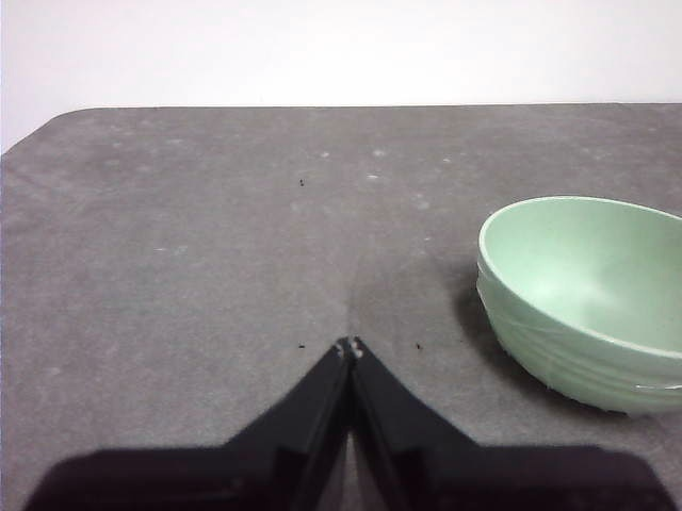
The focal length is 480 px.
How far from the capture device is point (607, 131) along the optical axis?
2.209ft

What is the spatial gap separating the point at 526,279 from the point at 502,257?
0.111 ft

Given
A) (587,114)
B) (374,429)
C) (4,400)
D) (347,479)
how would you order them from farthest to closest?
(587,114), (4,400), (347,479), (374,429)

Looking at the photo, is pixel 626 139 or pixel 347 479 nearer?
pixel 347 479

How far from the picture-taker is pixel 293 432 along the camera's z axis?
0.272ft

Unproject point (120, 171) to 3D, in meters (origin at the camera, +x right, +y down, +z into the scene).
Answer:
(-0.248, -0.092, 0.529)

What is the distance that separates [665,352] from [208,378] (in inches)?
9.06

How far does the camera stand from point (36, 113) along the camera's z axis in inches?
28.29

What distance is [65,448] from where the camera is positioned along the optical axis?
0.243m

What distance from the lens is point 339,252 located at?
40.1 centimetres

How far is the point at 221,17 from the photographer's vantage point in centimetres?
67.7

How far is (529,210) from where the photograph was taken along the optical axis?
1.034 ft

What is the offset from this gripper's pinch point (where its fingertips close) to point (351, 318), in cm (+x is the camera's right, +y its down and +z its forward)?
(0.1, 1.6, 19.9)

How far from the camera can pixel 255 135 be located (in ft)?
2.100

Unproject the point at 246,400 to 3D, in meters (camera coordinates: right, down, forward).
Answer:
(-0.057, 0.081, 0.270)

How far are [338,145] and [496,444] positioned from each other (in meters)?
0.445

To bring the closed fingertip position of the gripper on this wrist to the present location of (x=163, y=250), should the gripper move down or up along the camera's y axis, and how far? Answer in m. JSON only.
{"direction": "up", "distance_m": 0.031}

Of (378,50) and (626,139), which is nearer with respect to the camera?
(626,139)

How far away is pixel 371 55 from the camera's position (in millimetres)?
722

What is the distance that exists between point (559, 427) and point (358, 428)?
196 millimetres

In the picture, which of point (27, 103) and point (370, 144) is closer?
point (370, 144)

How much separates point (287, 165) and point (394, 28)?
0.995 feet

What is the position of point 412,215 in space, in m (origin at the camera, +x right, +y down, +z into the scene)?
(0.061, -0.039, 0.459)

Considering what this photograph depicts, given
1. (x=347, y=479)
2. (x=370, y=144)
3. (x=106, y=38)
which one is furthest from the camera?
(x=106, y=38)

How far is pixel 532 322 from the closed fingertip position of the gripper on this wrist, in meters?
0.133

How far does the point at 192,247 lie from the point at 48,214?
155mm

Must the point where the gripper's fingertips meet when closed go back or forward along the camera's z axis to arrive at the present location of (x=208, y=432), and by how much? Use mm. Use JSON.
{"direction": "forward", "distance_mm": 120}
